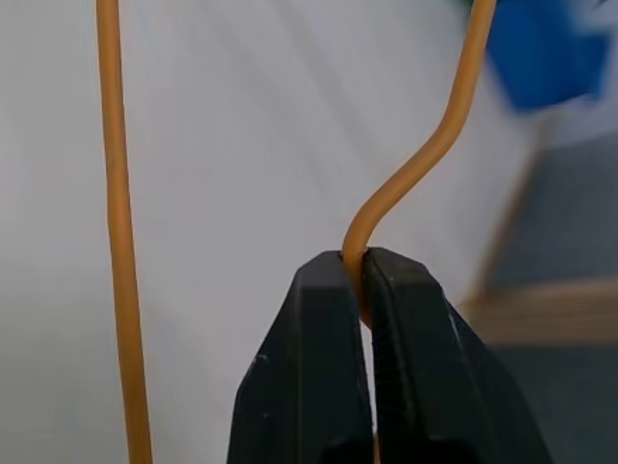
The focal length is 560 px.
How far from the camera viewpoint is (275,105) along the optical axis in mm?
287

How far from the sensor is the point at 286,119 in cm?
29.2

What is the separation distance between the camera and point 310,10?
0.328 meters

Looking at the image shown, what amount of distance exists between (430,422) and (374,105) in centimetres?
31.9

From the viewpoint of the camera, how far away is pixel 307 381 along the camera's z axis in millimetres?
64

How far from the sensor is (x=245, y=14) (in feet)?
0.925

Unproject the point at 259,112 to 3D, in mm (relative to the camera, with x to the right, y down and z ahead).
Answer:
(-24, -60, 276)

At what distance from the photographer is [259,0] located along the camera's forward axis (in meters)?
0.292

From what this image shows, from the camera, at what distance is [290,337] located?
7.2 centimetres

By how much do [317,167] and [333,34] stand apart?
0.096 m

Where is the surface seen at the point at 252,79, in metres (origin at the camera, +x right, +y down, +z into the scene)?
(-0.028, -0.076, 0.277)

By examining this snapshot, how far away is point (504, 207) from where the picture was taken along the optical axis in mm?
499

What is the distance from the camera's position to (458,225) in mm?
421

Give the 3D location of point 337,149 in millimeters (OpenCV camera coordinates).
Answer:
(17, -48, 320)
